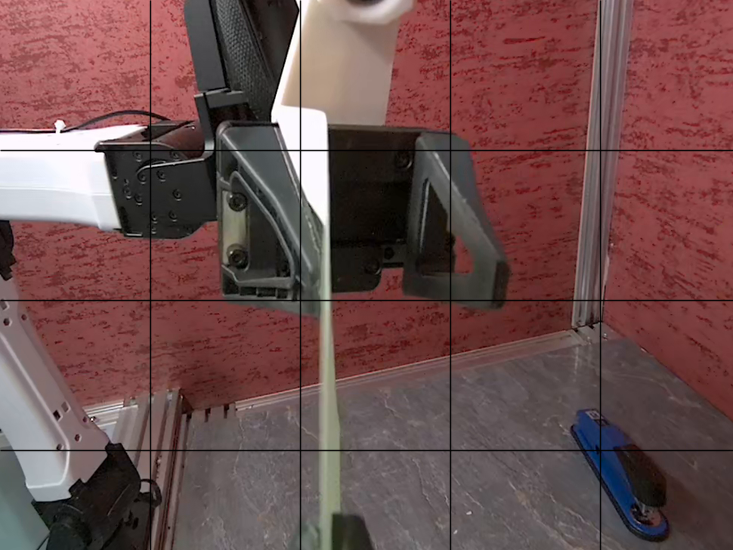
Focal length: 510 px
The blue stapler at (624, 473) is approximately 2.4 inches in width.
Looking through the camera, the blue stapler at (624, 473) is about 21.5 inches away.
